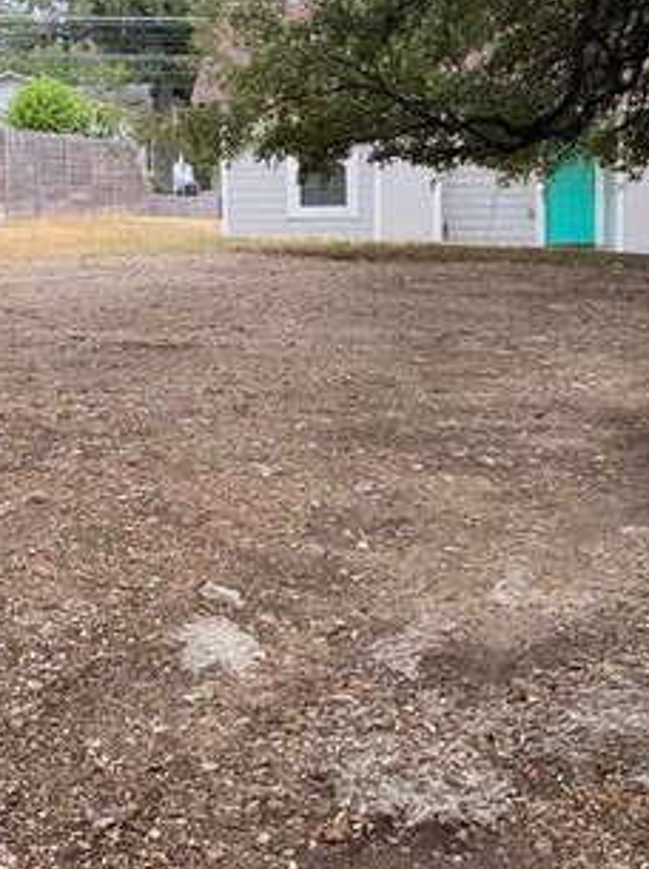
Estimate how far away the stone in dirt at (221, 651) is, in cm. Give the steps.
Edges: (178, 648), (262, 648)
Actual size ~ 21.7 cm
Size in the image = 262 - 178 = 84 px
Focal length ~ 1470 px
Depth = focal length * actual size / size in the image = 1470 * 21.7 / 84 = 379.8 cm
